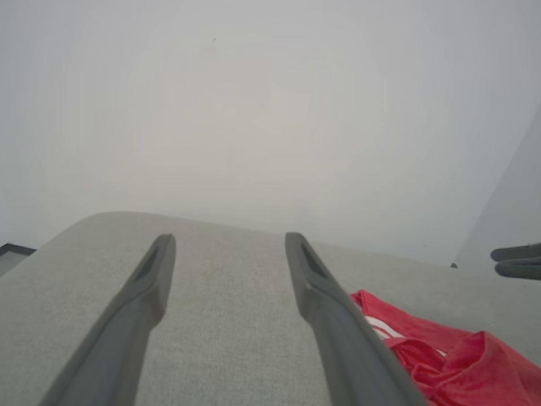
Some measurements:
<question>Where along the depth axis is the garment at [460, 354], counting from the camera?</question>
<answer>26.1 centimeters</answer>
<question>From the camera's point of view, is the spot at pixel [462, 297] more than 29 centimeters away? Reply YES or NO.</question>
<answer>YES</answer>
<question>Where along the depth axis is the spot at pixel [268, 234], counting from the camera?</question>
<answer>53.3 centimeters</answer>
